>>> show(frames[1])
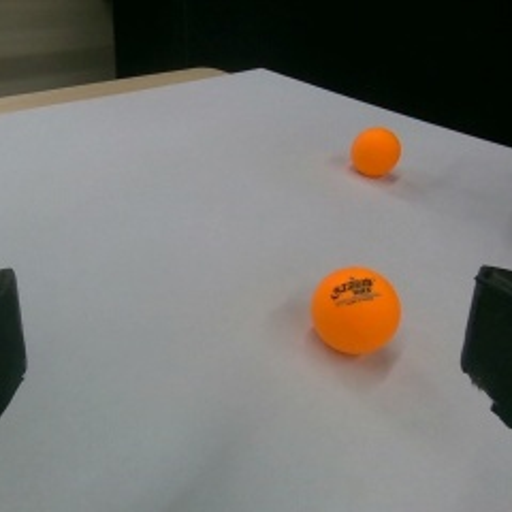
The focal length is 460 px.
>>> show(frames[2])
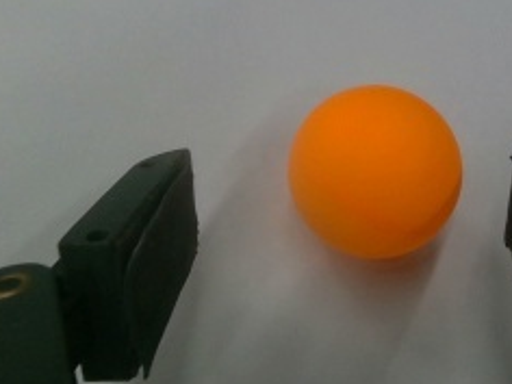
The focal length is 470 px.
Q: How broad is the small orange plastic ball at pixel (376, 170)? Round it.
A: about 4 centimeters
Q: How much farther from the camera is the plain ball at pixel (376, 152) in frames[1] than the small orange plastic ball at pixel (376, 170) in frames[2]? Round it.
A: 28 centimeters
